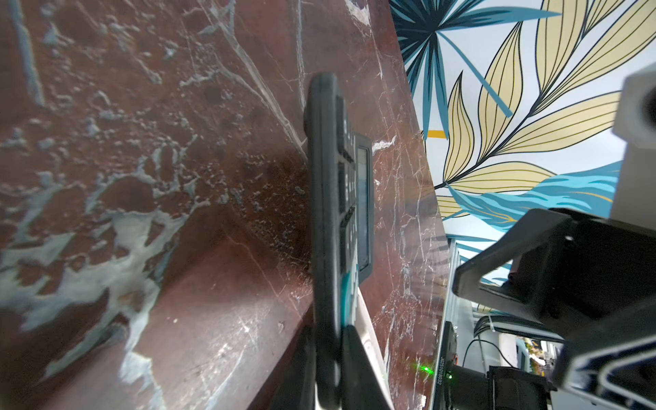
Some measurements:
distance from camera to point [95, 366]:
3.4 inches.
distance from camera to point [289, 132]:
6.8 inches.
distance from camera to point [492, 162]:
18.7 inches.
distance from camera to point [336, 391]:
3.1 inches.
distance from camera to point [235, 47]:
5.6 inches.
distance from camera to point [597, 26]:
12.5 inches.
